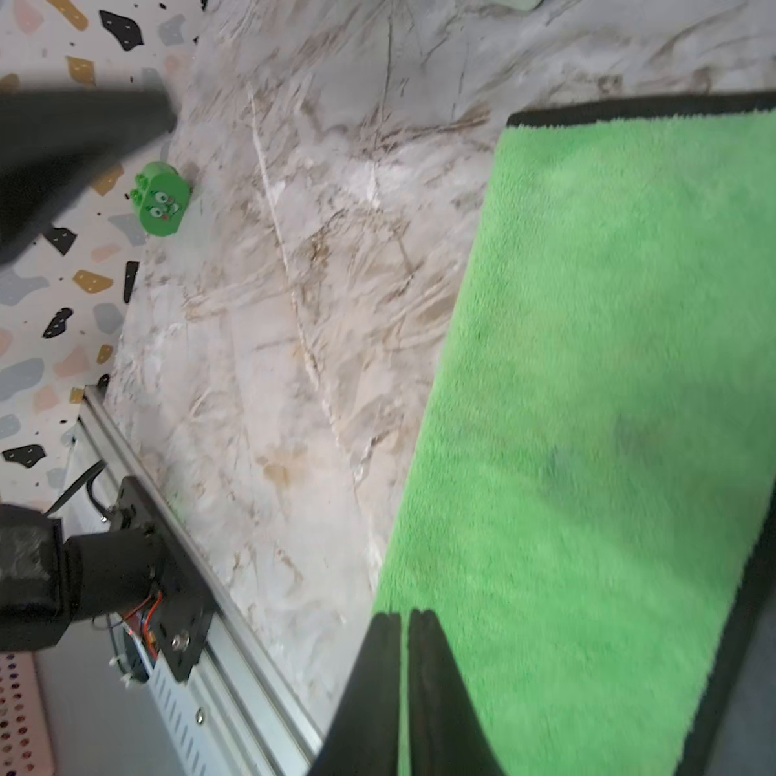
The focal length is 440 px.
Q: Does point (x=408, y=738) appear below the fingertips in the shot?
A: Yes.
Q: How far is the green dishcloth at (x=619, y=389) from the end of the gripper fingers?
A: Something like 0.122 m.
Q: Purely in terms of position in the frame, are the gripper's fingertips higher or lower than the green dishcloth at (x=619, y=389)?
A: In the frame, the gripper's fingertips appear lower than the green dishcloth at (x=619, y=389).
